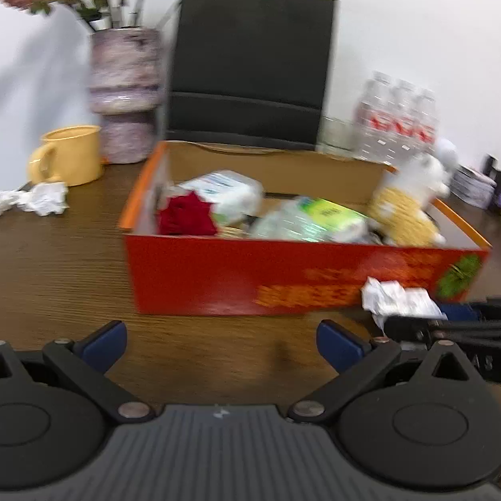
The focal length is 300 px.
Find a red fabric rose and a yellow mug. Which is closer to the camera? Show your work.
Red fabric rose: pixel (187, 215), depth ≈ 26.4 cm
Yellow mug: pixel (69, 157), depth ≈ 38.3 cm
Comparison: 26.4 < 38.3
Answer: red fabric rose
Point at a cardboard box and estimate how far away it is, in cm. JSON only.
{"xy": [178, 274], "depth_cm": 19.2}
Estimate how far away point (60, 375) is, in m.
0.07
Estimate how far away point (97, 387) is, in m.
0.07
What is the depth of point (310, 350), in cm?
19.8
